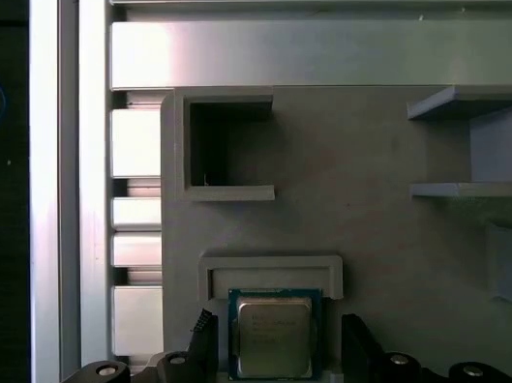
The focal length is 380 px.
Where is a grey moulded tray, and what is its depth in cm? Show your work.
Position in the image: (508, 118)
Edges: (480, 86), (480, 195)
Apparent size = 195 - 86 = 109 px
Physical size ≈ 3.7 cm
Depth = focal length * physical size / apparent size = 380 * 3.7 / 109 = 12.9 cm
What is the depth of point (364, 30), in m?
0.173
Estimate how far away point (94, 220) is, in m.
0.172
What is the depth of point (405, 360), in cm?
11.0
